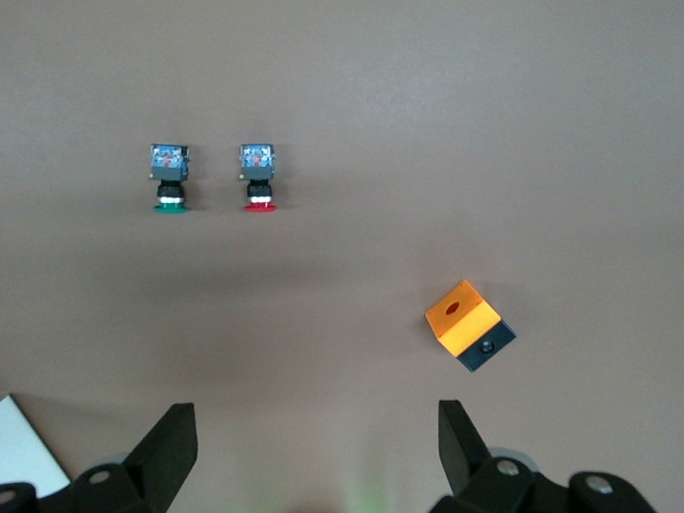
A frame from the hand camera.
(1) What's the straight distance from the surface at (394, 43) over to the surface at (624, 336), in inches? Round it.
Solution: Just about 20 inches.
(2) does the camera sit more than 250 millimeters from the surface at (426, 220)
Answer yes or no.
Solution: Yes
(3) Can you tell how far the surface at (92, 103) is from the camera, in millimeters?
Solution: Roughly 472 millimeters.
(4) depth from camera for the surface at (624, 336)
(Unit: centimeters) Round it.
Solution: Somewhere near 58 centimeters.
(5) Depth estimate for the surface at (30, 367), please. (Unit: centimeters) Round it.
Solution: I'd say 57 centimeters.
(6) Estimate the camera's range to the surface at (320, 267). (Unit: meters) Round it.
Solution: It's about 0.54 meters away.
